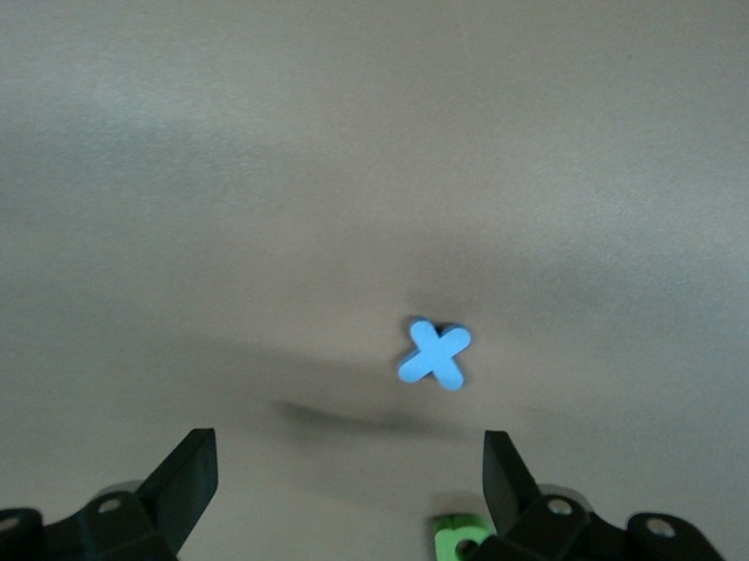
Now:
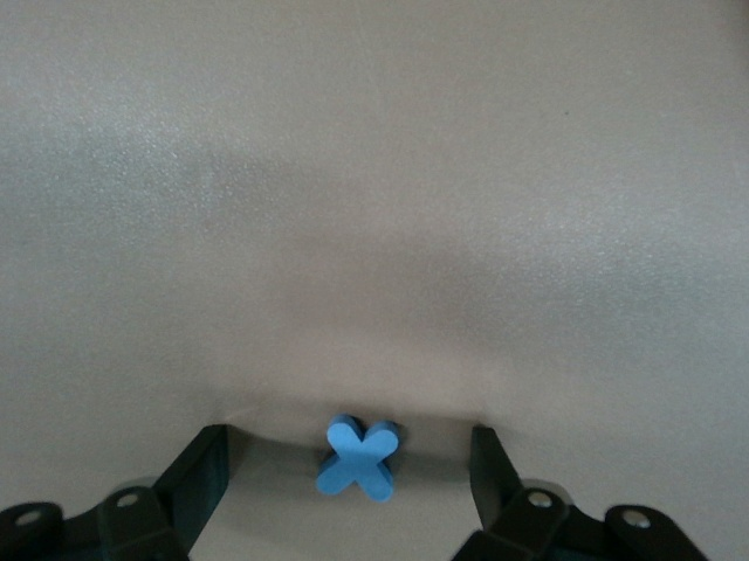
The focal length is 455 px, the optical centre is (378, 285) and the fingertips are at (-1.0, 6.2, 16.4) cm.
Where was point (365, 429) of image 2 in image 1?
[441, 329]
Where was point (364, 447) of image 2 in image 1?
[442, 342]
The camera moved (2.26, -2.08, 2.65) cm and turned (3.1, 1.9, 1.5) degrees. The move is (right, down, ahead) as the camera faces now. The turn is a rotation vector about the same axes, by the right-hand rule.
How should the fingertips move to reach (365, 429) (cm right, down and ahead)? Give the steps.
Same point in image 1: (441, 329)
Lens distortion: small
With the camera's turn undone = (441, 329) rotated by (-3.1, -1.9, -1.5) degrees = (428, 352)
Parallax in y = 352 - 429 = -77 px
Pixels from centre = 352 - 285 = 67 px
Depth = (focal length * move down - pixels from centre * move ahead) / parallax = (455 * (-2.08) - 67 * 2.65) / (-77) = (-946.4 - 177.55) / (-77) = -1123.95 / (-77) = 14.6 cm
Right of the camera = (x - centre x) * depth / focal length = (365 - 378) * 14.6 / 455 = -0.4 cm
Down from the camera = (y - centre y) * depth / focal length = (429 - 285) * 14.6 / 455 = 4.6 cm
From the fingertips = (right, down, depth) - fingertips = (-0.4, 4.6, 14.6) - (-1.0, 6.2, 16.4) = (0.6, -1.6, -1.8) cm
Between the fingers? maybe
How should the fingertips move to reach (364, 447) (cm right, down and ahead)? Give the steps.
Same point in image 1: (442, 342)
Lens distortion: small
With the camera's turn undone = (442, 342) rotated by (-3.1, -1.9, -1.5) degrees = (429, 365)
Parallax in y = 365 - 447 = -82 px
Pixels from centre = 365 - 285 = 80 px
Depth = (focal length * move down - pixels from centre * move ahead) / parallax = (455 * (-2.08) - 80 * 2.65) / (-82) = (-946.4 - 212) / (-82) = -1158.4 / (-82) = 14.1 cm
Right of the camera = (x - centre x) * depth / focal length = (364 - 378) * 14.1 / 455 = -0.4 cm
Down from the camera = (y - centre y) * depth / focal length = (447 - 285) * 14.1 / 455 = 5.0 cm
From the fingertips = (right, down, depth) - fingertips = (-0.4, 5.0, 14.1) - (-1.0, 6.2, 16.4) = (0.6, -1.2, -2.3) cm
Between the fingers? maybe
